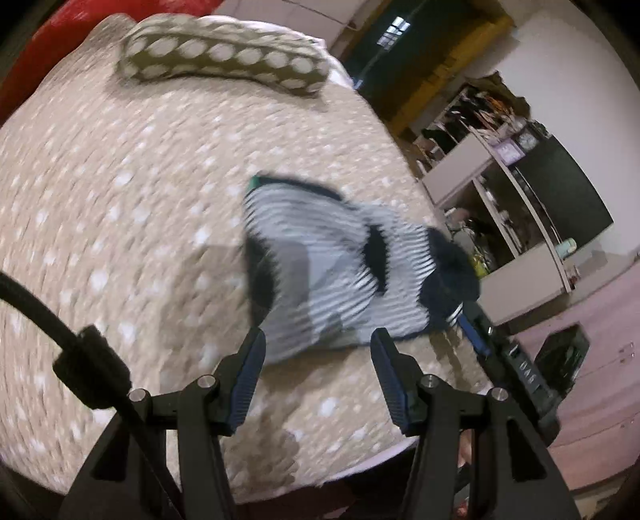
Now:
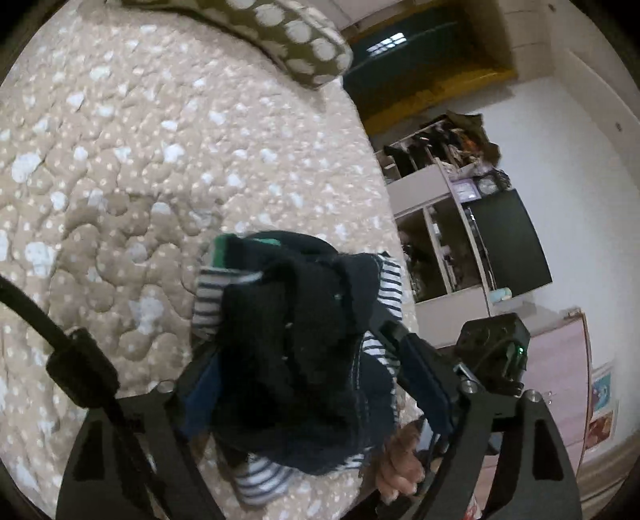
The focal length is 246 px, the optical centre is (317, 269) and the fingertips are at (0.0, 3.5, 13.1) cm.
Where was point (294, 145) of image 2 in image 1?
[299, 140]
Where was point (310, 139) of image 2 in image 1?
[313, 133]
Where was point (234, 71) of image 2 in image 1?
[241, 104]
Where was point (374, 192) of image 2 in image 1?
[383, 160]
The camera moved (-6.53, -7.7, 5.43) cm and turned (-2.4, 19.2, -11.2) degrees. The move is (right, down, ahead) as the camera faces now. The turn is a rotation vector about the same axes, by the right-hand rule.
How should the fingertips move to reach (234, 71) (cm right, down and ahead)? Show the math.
In image 1: (241, 104)
Lens distortion: too large to triangulate
Depth by eye ≈ 18.7 cm
Right of the camera ≈ -8.8 cm
Down from the camera ≈ -21.0 cm
From the fingertips = (right, down, depth) - fingertips = (-8.8, -21.0, 18.7) - (0.0, 3.5, 13.1) = (-8.8, -24.5, 5.6) cm
If I closed now, would that point be between the fingertips? no
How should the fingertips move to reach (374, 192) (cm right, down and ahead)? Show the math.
In image 1: (383, 160)
Lens distortion: too large to triangulate
Depth by eye ≈ 34.0 cm
Right of the camera ≈ 8.2 cm
Down from the camera ≈ -11.1 cm
From the fingertips = (right, down, depth) - fingertips = (8.2, -11.1, 34.0) - (0.0, 3.5, 13.1) = (8.2, -14.6, 20.9) cm
If I closed now, would that point be between the fingertips? no
